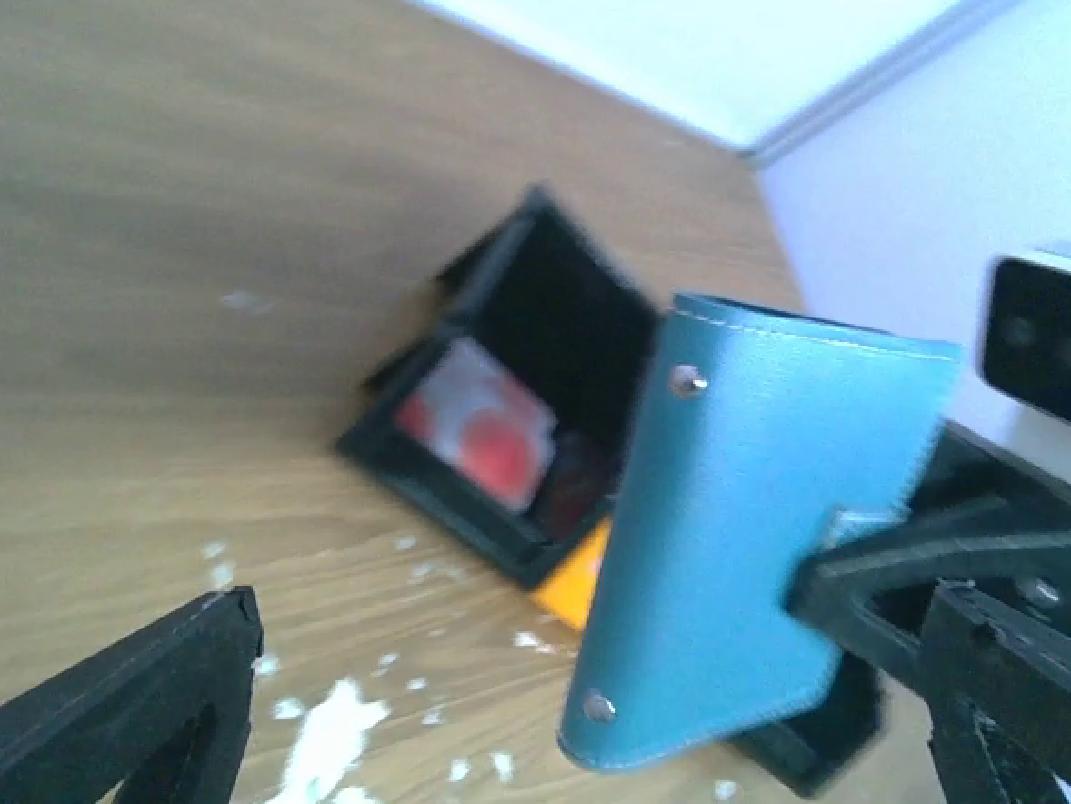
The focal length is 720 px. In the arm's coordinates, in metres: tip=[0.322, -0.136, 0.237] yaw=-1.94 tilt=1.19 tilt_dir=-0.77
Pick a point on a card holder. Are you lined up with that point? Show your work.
Card holder: at (535, 293)
Going straight down, the gripper lands at: (111, 756)
Error right in the image: about 0.142 m
Error up in the image: about 0.254 m
Image right, in the arm's axes = (cos(yaw), sin(yaw)) = (cos(-1.94), sin(-1.94)) = (-0.361, -0.933)
Image up, in the arm's axes = (-sin(yaw), cos(yaw)) = (0.933, -0.361)
Move = error right * image right + error up * image up = 0.142 * (-0.361, -0.933) + 0.254 * (0.933, -0.361) = (0.186, -0.224) m
Goal = tip + move = (0.322, -0.136) + (0.186, -0.224) = (0.508, -0.360) m
Length of the move = sqrt(0.186^2 + (-0.224)^2) = 0.291 m
Lined up (within 0.02 m)? 0.291 >= 0.02, so no
